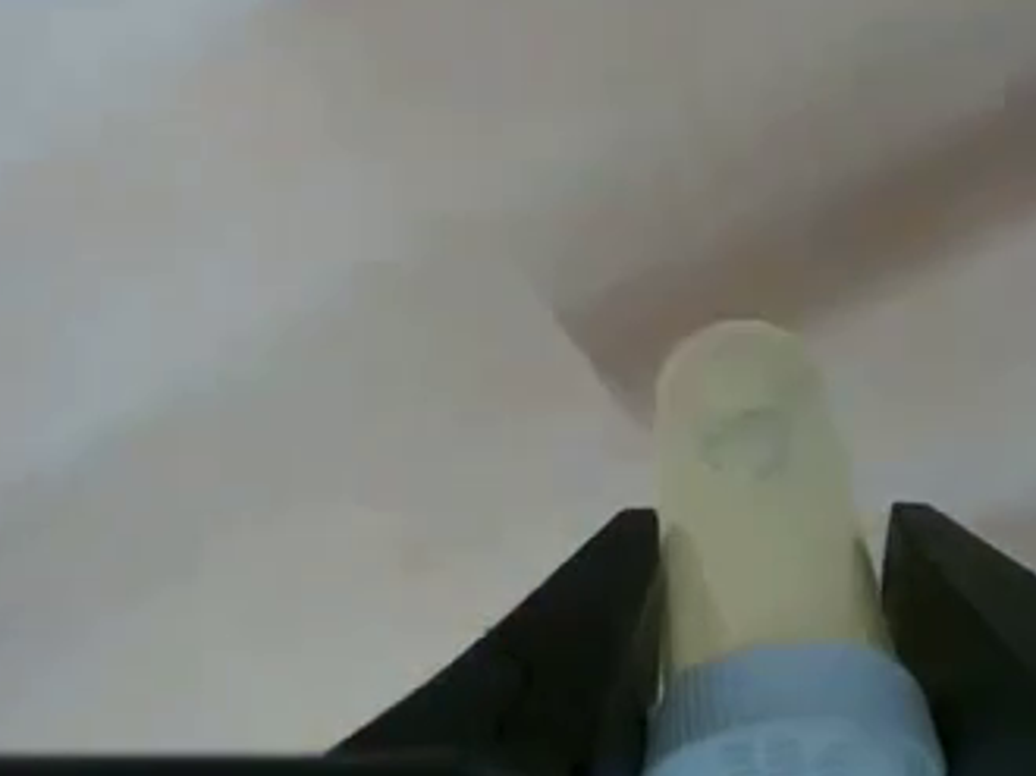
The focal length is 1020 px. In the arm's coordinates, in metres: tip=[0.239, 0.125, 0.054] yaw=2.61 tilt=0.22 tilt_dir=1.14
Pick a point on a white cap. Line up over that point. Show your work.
White cap: at (795, 765)
Going straight down, the gripper lands at: (769, 546)
Gap right in the image ≈ -0.002 m
Gap up in the image ≈ 0.007 m (measured in the arm's xy plane; from this camera angle, the point appears below the landing spot)
Image right, in the arm's axes = (cos(yaw), sin(yaw)) = (cos(2.61), sin(2.61)) = (-0.862, 0.507)
Image up, in the arm's axes = (-sin(yaw), cos(yaw)) = (-0.507, -0.862)
Move = gap right × image right + gap up × image up = -0.002 × (-0.862, 0.507) + 0.007 × (-0.507, -0.862) = (-0.002, -0.007) m
New position = tip + move = (0.239, 0.125) + (-0.002, -0.007) = (0.237, 0.118) m
Distance to move = √((-0.002)² + (-0.007)²) = 0.007 m
Lined up to begin with (within 0.02 m)? 0.007 < 0.02, so yes
